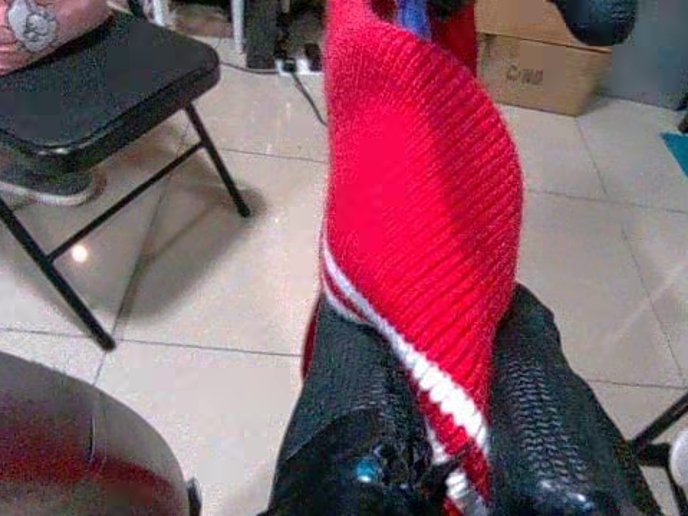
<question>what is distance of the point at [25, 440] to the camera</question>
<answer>12.3 inches</answer>
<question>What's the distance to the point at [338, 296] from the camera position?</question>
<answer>2.8 inches</answer>
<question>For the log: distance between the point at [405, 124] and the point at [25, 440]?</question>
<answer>12.6 inches</answer>
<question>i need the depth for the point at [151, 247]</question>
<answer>45.1 inches</answer>
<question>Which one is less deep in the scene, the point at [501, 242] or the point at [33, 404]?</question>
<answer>The point at [501, 242]</answer>
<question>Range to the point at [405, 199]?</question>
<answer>2.5 inches</answer>
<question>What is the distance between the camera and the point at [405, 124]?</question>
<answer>2.6 inches</answer>
